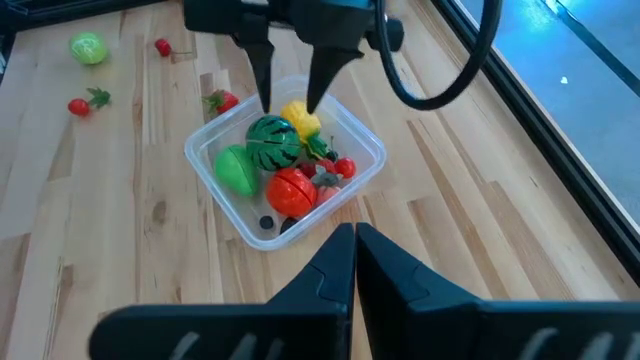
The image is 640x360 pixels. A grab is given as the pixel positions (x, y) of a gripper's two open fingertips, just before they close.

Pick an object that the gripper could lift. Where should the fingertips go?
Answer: [[228, 251], [257, 206]]

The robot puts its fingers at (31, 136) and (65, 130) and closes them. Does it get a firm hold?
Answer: No

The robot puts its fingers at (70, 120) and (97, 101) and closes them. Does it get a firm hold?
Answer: Yes

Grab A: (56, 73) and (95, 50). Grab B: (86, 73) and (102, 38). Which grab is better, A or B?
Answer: B

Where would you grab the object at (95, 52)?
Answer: [[74, 66], [113, 44]]

